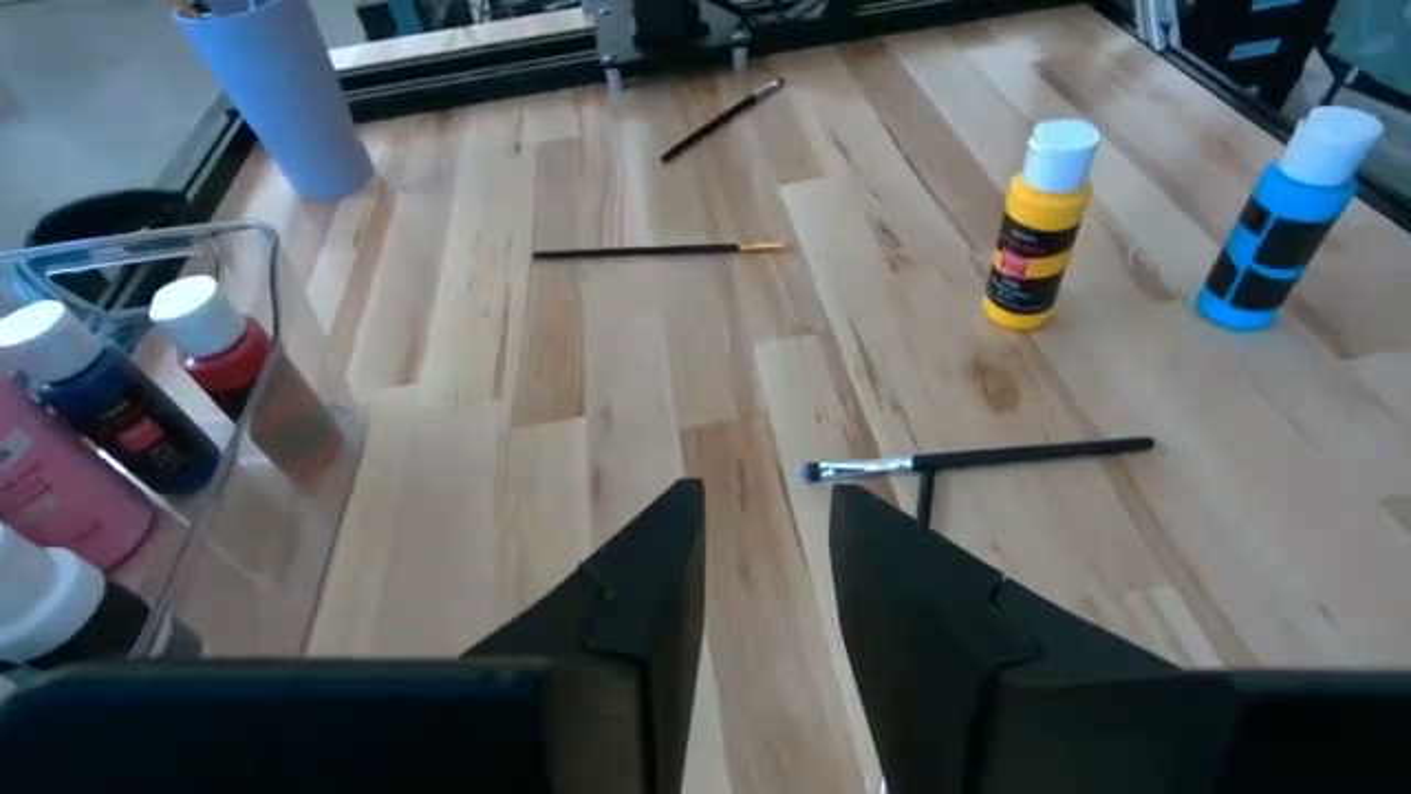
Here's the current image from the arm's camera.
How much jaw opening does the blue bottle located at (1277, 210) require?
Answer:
1.4 in
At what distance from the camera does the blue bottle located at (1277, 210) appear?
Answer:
12.0 in
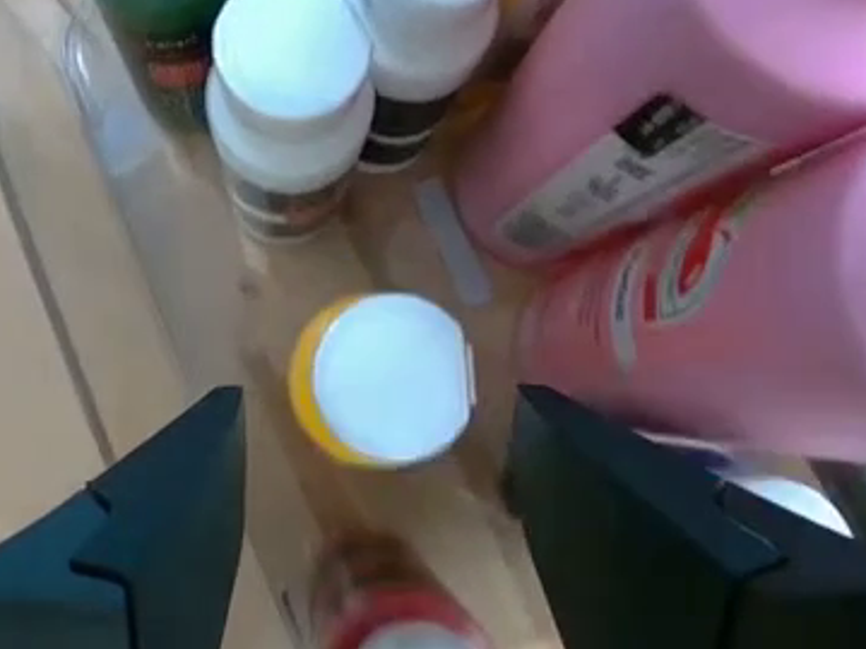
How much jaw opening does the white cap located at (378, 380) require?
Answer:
1.0 in
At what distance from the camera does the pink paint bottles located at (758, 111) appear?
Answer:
4.2 in
